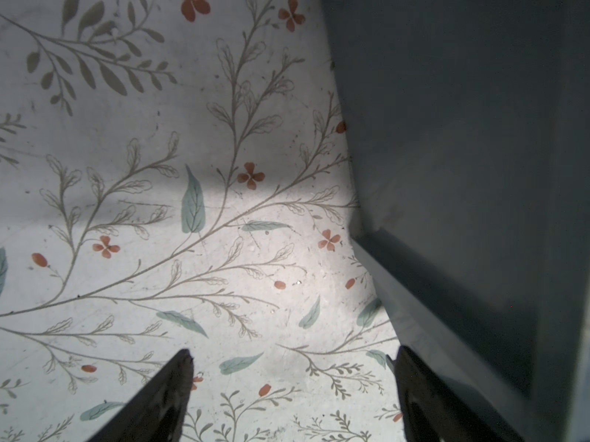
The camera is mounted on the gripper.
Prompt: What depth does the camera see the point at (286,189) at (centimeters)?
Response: around 14.6 cm

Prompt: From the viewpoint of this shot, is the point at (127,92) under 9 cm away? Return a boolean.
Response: false

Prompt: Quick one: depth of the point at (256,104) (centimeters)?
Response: around 12.9 cm

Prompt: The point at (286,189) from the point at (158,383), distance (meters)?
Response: around 0.102 m

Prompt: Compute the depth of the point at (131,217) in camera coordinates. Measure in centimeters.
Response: around 13.2 cm

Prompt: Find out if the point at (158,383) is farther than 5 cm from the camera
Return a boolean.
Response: true

